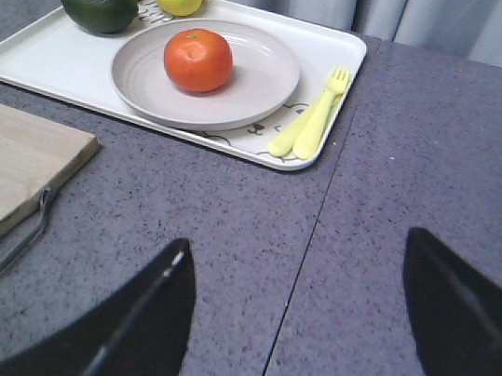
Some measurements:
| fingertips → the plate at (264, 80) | 42cm |
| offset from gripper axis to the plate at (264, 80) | 4cm to the left; 4cm down |
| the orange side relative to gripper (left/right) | left |
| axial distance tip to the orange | 36cm |
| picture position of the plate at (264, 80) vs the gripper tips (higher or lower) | higher |
